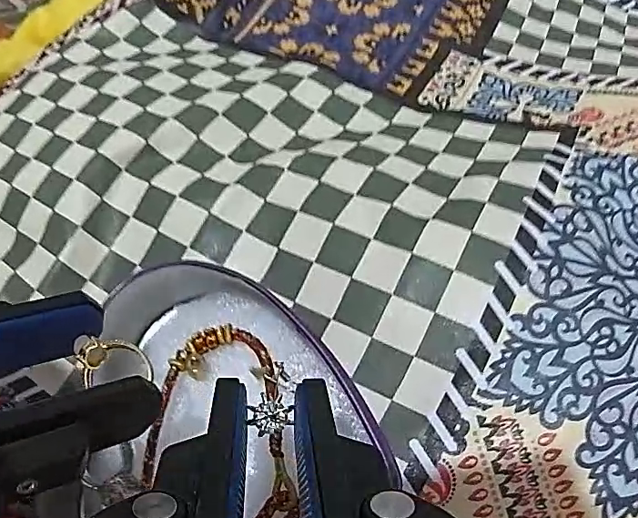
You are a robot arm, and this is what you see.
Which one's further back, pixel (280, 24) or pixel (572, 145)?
Pixel (280, 24), I'd say.

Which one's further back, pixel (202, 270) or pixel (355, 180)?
Pixel (355, 180), I'd say.

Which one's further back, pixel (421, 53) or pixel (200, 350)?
Pixel (421, 53), I'd say.

